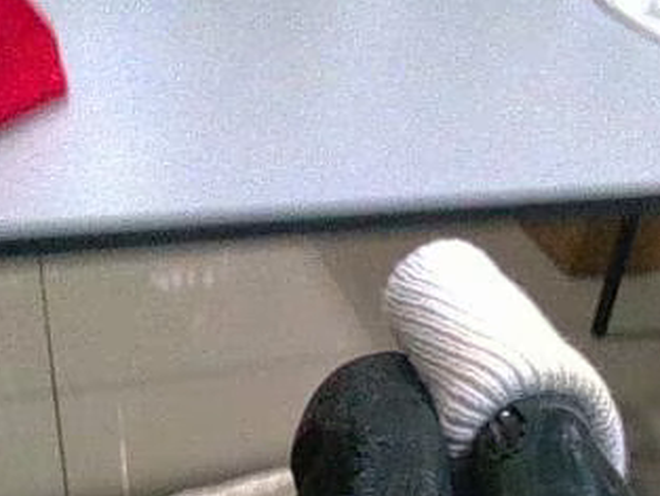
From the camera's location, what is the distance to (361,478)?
6.7cm

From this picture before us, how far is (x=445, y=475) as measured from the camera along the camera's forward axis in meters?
0.070

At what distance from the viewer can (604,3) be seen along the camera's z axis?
0.805 metres

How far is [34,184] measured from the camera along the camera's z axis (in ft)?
1.328

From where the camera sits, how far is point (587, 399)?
80 mm

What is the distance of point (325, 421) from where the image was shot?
77mm

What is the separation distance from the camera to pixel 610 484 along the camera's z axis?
6.8 centimetres
